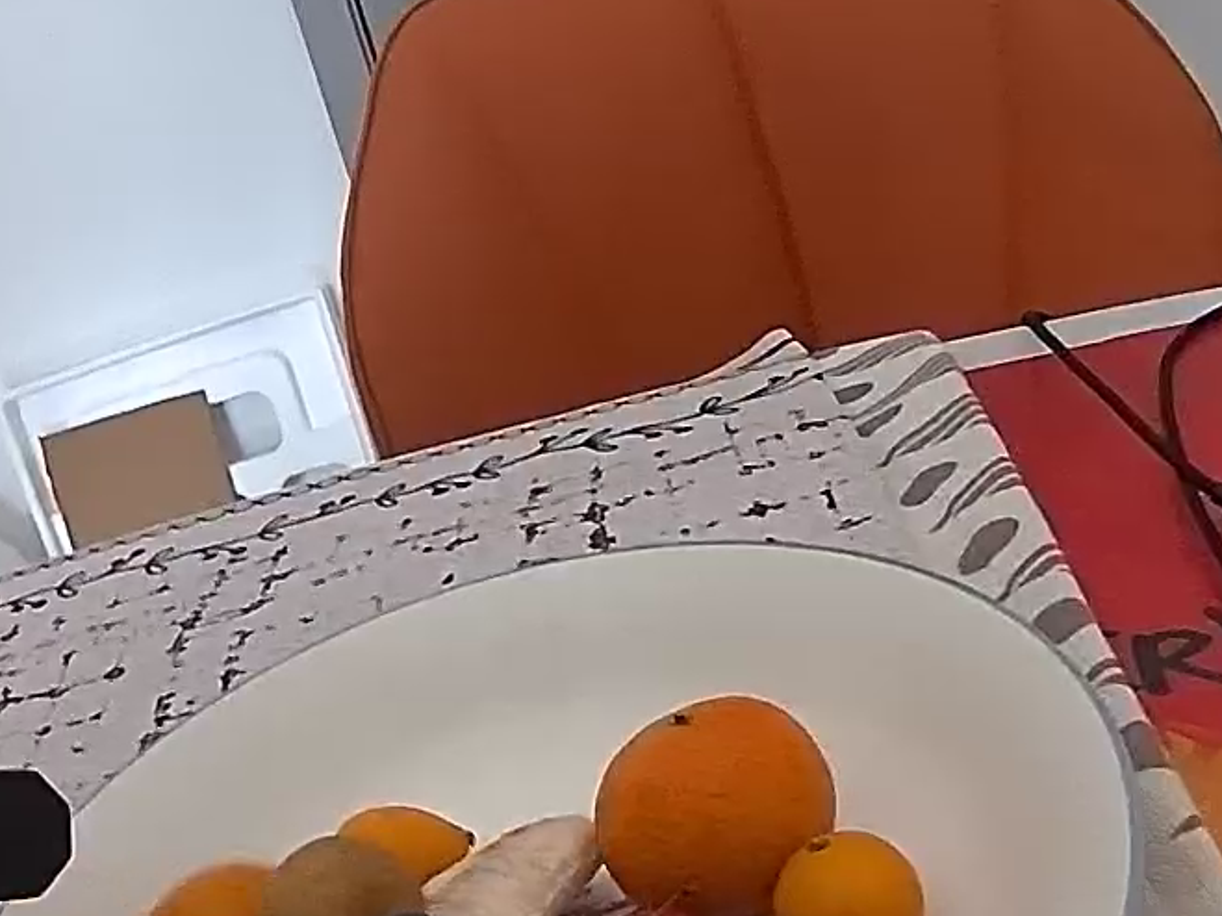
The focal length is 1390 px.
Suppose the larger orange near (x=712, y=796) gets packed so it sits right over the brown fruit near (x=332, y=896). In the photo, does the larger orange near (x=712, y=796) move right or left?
Left.

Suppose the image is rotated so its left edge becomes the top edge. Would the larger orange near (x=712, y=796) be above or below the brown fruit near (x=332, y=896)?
Below.

